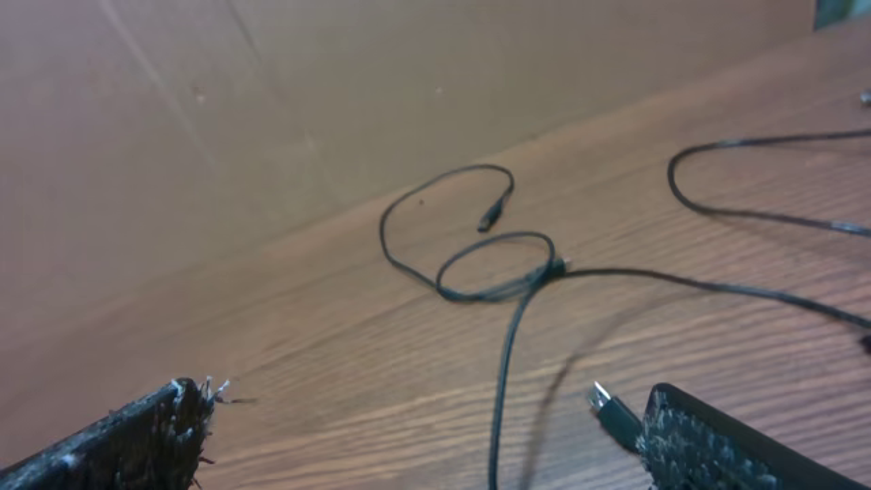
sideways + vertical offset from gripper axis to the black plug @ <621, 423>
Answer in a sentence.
Move 11 centimeters to the right and 13 centimeters down.
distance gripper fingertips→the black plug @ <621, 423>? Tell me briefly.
Something like 20 centimeters.
